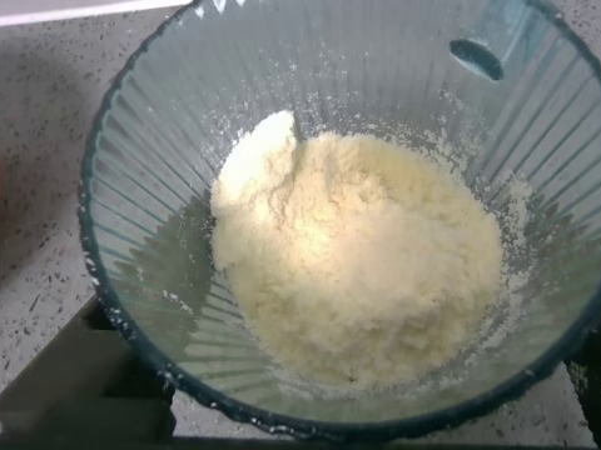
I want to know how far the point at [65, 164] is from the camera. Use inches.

roughly 8.1 inches

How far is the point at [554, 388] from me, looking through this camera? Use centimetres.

roughly 13.6 centimetres

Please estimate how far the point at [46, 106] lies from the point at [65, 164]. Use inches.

roughly 1.6 inches

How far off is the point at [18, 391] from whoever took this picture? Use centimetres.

roughly 6.9 centimetres

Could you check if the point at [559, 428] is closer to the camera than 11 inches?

yes

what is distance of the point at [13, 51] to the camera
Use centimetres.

roughly 24.2 centimetres

